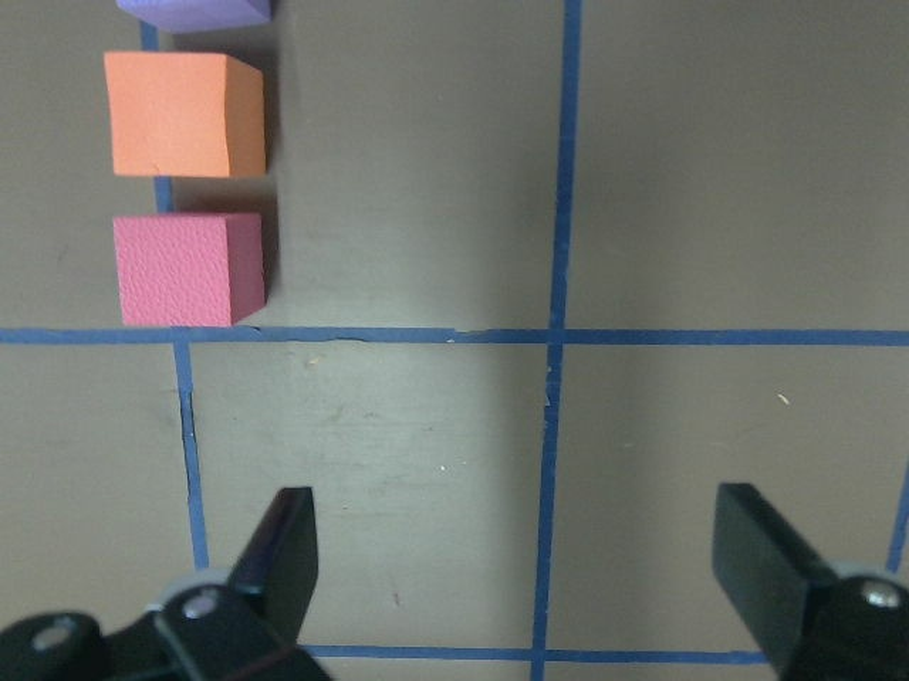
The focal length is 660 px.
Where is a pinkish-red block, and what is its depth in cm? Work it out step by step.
Location: (188, 266)
Endpoints: (118, 269), (262, 269)
Apparent size = 262 - 118 = 144 px
Actual size: about 7.7 cm
Depth = focal length * actual size / apparent size = 660 * 7.7 / 144 = 35.3 cm
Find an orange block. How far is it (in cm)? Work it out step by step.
Location: (188, 112)
Endpoints: (111, 114), (263, 114)
Apparent size = 263 - 111 = 152 px
Actual size: about 7.8 cm
Depth = focal length * actual size / apparent size = 660 * 7.8 / 152 = 33.9 cm
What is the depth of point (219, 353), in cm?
42.7
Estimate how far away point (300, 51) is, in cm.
37.9
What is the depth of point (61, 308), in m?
0.421
